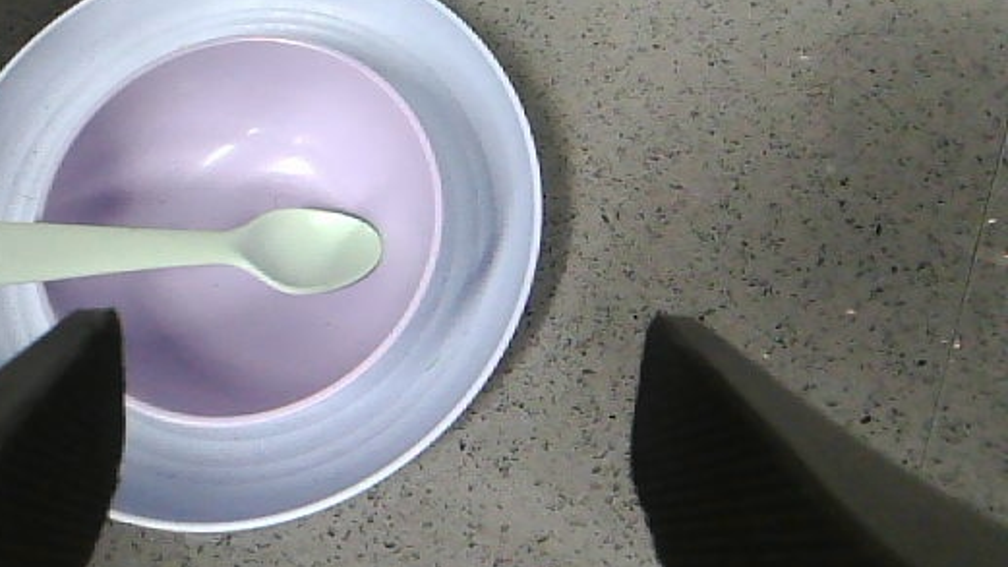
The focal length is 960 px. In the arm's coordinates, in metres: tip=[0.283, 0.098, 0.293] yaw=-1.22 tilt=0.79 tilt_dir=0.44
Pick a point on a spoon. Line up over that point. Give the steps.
Spoon: at (300, 250)
Going straight down, the gripper lands at: (432, 498)
Offset right in the picture ≈ -0.046 m
Offset up in the picture ≈ 0.082 m
Picture right, in the arm's axes = (cos(yaw), sin(yaw)) = (cos(-1.22), sin(-1.22)) = (0.344, -0.939)
Picture up, in the arm's axes = (-sin(yaw), cos(yaw)) = (0.939, 0.344)
Move = offset right · picture right + offset up · picture up = -0.046 · (0.344, -0.939) + 0.082 · (0.939, 0.344) = (0.061, 0.071) m
New position = tip + move = (0.283, 0.098) + (0.061, 0.071) = (0.344, 0.169) m
Length of the move = √(0.061² + 0.071²) = 0.094 m
Lined up already (within 0.02 m)? 0.094 ≥ 0.02, so no
